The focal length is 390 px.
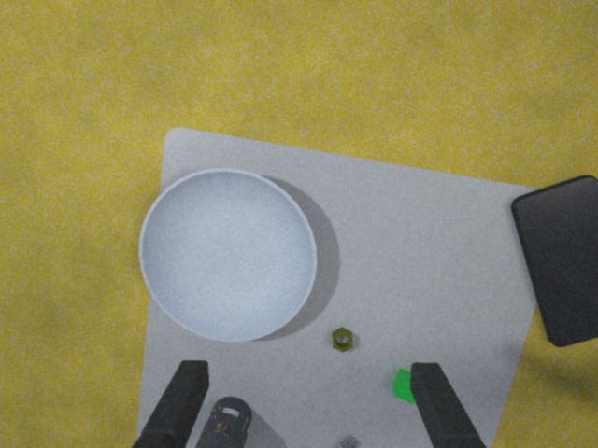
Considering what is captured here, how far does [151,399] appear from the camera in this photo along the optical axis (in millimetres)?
413

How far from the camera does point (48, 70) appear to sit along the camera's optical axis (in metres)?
0.35

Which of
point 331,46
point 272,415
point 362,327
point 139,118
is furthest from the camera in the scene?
point 272,415

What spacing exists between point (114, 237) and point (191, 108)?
0.15 m

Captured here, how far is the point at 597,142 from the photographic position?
333 millimetres

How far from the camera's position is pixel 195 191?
0.35 metres

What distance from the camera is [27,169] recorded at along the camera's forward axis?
14.74 inches

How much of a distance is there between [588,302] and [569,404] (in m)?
0.11

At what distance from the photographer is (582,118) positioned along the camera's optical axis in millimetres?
330

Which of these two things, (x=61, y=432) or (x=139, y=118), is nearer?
(x=139, y=118)

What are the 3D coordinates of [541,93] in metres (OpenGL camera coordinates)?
(0.203, 0.109, -0.329)

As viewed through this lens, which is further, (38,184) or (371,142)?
(38,184)

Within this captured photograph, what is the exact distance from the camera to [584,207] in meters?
0.34

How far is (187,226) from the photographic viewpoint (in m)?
0.37

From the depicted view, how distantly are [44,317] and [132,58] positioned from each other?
0.901ft

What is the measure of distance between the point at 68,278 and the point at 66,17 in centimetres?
24.3

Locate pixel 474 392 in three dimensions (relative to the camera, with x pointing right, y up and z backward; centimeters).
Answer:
(17.1, -16.5, -38.5)
